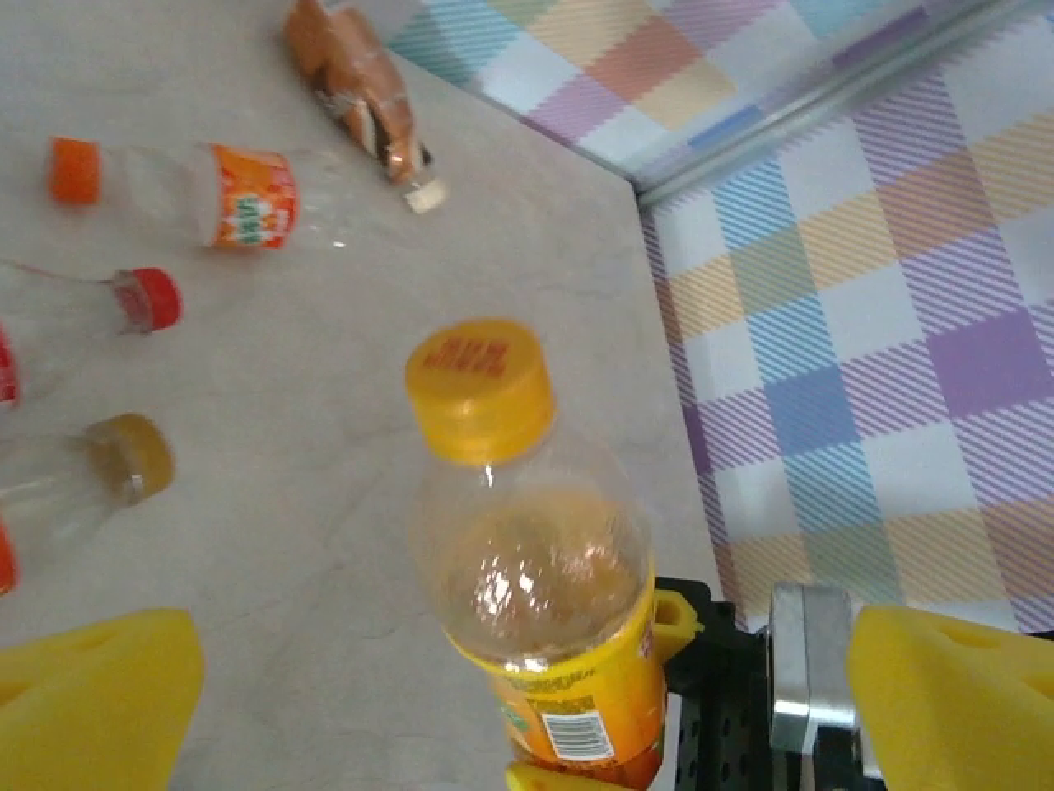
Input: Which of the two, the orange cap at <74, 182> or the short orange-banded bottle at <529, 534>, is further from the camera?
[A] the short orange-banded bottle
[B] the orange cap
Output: B
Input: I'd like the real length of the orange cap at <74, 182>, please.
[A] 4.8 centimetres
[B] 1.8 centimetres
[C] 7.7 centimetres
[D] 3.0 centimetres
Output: D
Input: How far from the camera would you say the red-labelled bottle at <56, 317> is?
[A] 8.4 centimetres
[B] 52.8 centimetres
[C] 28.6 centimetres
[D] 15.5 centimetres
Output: C
